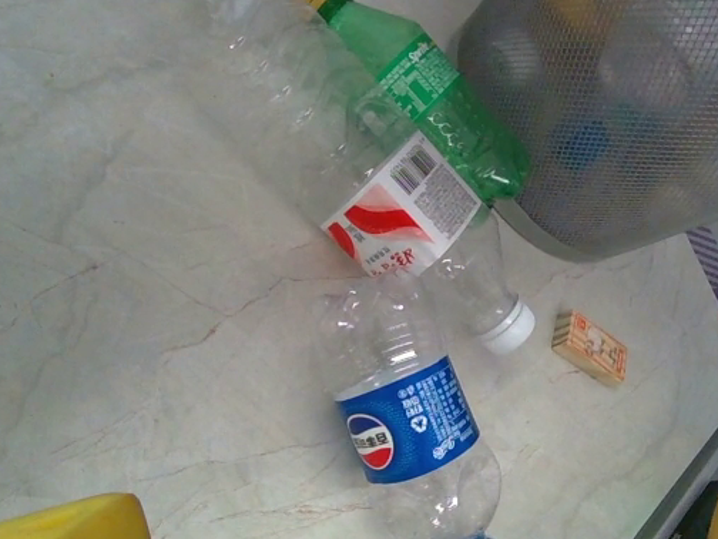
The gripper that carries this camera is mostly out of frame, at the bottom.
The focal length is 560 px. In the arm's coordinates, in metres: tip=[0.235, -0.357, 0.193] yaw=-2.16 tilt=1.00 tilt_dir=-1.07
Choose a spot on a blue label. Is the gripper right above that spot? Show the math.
Blue label: pixel (410, 425)
Where the gripper would land: (174, 533)
Offset right in the image ≈ 0.075 m
Offset up in the image ≈ 0.041 m
Image right, in the arm's axes = (cos(yaw), sin(yaw)) = (cos(-2.16), sin(-2.16)) = (-0.556, -0.831)
Image up, in the arm's axes = (-sin(yaw), cos(yaw)) = (0.831, -0.556)
Move = offset right × image right + offset up × image up = 0.075 × (-0.556, -0.831) + 0.041 × (0.831, -0.556) = (-0.008, -0.085) m
Target = tip + move = (0.235, -0.357) + (-0.008, -0.085) = (0.227, -0.442) m
Distance to move = √((-0.008)² + (-0.085)²) = 0.085 m
Lined up (within 0.02 m)? 0.085 ≥ 0.02, so no
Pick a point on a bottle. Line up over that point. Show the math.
Bottle: pixel (433, 475)
Where the gripper would land: (174, 533)
Offset right in the image ≈ 0.089 m
Offset up in the image ≈ 0.022 m
Image right, in the arm's axes = (cos(yaw), sin(yaw)) = (cos(-2.16), sin(-2.16)) = (-0.556, -0.831)
Image up, in the arm's axes = (-sin(yaw), cos(yaw)) = (0.831, -0.556)
Move = offset right × image right + offset up × image up = 0.089 × (-0.556, -0.831) + 0.022 × (0.831, -0.556) = (-0.031, -0.086) m
Target = tip + move = (0.235, -0.357) + (-0.031, -0.086) = (0.204, -0.443) m
Distance to move = √((-0.031)² + (-0.086)²) = 0.091 m
Lined up before the move (within 0.02 m)? 0.091 ≥ 0.02, so no
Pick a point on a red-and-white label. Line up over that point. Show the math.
Red-and-white label: pixel (405, 218)
Where the gripper would land: (174, 533)
Offset right in the image ≈ 0.066 m
Offset up in the image ≈ 0.135 m
Image right, in the arm's axes = (cos(yaw), sin(yaw)) = (cos(-2.16), sin(-2.16)) = (-0.556, -0.831)
Image up, in the arm's axes = (-sin(yaw), cos(yaw)) = (0.831, -0.556)
Move = offset right × image right + offset up × image up = 0.066 × (-0.556, -0.831) + 0.135 × (0.831, -0.556) = (0.075, -0.130) m
Target = tip + move = (0.235, -0.357) + (0.075, -0.130) = (0.310, -0.487) m
Distance to move = √(0.075² + (-0.130)²) = 0.150 m
Lined up before the move (within 0.02 m)? 0.150 ≥ 0.02, so no
